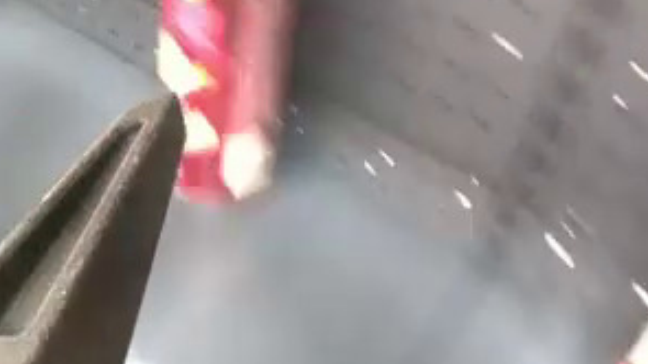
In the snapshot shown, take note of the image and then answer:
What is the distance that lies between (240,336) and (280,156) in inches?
5.20

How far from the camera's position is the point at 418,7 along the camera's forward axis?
1.168ft

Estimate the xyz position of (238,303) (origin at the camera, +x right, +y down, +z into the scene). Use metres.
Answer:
(-0.045, 0.067, 0.409)

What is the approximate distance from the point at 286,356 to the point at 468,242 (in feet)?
0.422

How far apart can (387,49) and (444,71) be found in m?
0.035

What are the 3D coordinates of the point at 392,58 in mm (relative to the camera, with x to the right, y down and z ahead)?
(38, -67, 386)

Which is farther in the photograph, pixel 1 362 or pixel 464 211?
pixel 464 211

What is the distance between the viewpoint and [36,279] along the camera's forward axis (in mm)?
96

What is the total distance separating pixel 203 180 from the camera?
453 mm

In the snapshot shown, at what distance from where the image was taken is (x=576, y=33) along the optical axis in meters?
0.314

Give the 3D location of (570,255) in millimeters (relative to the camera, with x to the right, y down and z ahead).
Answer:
(141, 42, 399)

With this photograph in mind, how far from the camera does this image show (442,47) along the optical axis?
0.362 metres

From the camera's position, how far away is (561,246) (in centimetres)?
39.7

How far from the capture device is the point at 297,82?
0.445m

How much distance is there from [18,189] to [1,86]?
0.334ft

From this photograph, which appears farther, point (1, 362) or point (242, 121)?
point (242, 121)

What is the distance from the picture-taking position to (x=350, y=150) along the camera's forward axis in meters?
0.454

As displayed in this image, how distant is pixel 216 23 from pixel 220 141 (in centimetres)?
8.2

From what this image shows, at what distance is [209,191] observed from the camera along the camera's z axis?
1.511ft

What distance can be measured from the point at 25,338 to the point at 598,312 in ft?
1.247
